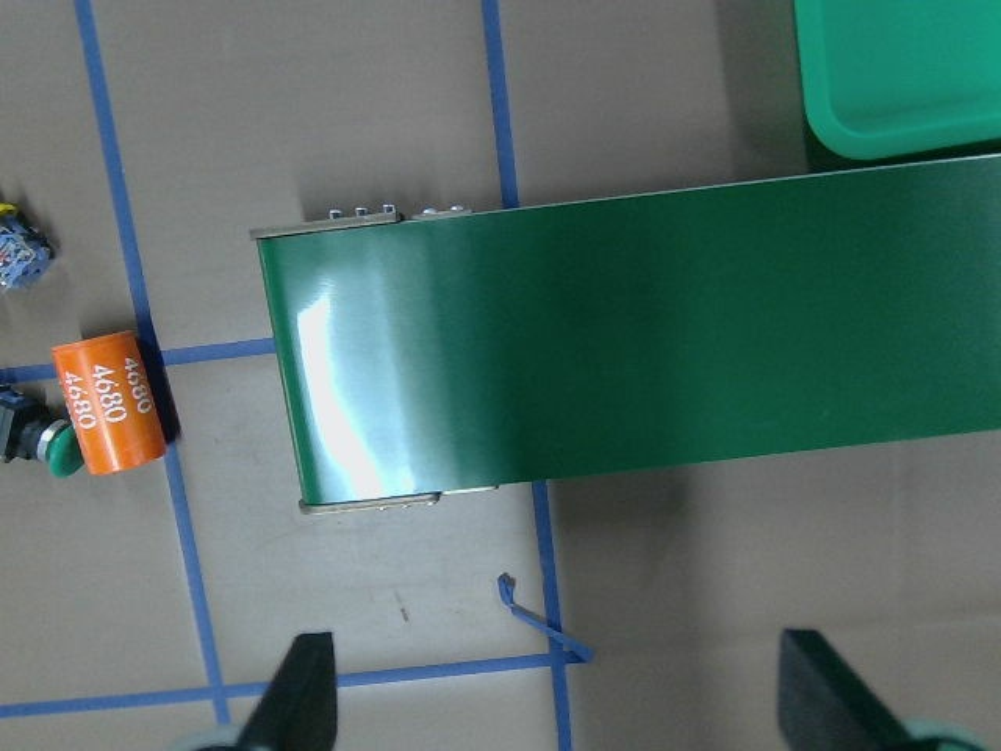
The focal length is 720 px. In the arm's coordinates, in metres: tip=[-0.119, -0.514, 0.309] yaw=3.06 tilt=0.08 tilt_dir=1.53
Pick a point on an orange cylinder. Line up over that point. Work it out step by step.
Orange cylinder: pixel (102, 374)
Spot straight below the gripper: (525, 404)
Error right in the picture ≈ -0.247 m
Error up in the picture ≈ 0.014 m
Picture right, in the arm's axes = (cos(yaw), sin(yaw)) = (cos(3.06), sin(3.06)) = (-0.997, 0.082)
Picture up, in the arm's axes = (-sin(yaw), cos(yaw)) = (-0.082, -0.997)
Move = error right × picture right + error up × picture up = -0.247 × (-0.997, 0.082) + 0.014 × (-0.082, -0.997) = (0.245, -0.034) m
Target = tip + move = (-0.119, -0.514) + (0.245, -0.034) = (0.126, -0.548) m
Distance to move = √(0.245² + (-0.034)²) = 0.247 m
Lined up to begin with (within 0.02 m)? 0.247 ≥ 0.02, so no
